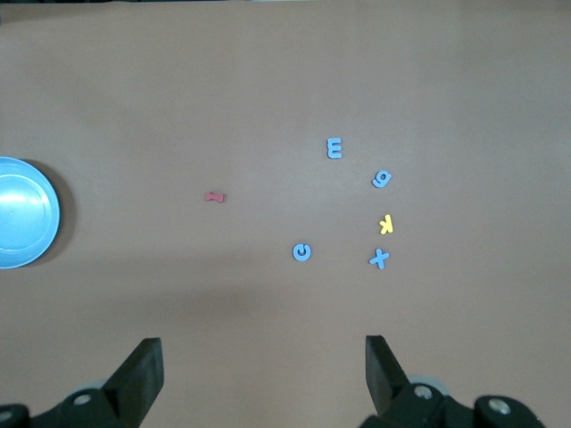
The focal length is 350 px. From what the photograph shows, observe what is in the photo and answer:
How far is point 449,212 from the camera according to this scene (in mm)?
642

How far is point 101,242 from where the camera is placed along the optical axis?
636 millimetres

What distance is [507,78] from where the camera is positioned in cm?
63.2

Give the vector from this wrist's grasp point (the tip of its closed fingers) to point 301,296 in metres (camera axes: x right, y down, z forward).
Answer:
(0.036, 0.092, 0.481)

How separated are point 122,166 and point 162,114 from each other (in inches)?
4.73

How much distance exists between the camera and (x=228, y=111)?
62.9 cm

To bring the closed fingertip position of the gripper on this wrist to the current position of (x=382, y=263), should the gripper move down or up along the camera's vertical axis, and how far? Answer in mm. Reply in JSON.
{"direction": "down", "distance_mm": 30}

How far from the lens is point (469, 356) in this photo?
65.4 cm

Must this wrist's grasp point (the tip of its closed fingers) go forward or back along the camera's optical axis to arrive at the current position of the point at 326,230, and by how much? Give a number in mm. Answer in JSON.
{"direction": "forward", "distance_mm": 477}

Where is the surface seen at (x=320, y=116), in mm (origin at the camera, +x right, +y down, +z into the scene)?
(61, -181, 632)

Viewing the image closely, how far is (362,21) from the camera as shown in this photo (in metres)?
0.62

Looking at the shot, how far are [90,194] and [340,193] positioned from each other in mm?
460

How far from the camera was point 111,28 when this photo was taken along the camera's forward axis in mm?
619

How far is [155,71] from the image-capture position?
62.4 cm

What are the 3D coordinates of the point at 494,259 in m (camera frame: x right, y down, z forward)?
(0.391, 0.082, 0.647)

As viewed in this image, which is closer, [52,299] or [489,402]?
[489,402]

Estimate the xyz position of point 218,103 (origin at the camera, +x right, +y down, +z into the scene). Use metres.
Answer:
(-0.127, -0.203, 0.628)

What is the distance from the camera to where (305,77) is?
0.63 m

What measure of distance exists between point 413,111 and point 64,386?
2.730ft

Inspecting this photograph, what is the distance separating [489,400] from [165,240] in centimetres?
60.8

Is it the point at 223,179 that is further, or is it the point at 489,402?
the point at 223,179

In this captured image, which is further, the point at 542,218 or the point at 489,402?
the point at 542,218

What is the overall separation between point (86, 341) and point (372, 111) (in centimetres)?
68.5

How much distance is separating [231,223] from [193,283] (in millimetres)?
133

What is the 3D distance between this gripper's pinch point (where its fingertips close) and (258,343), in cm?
51.9
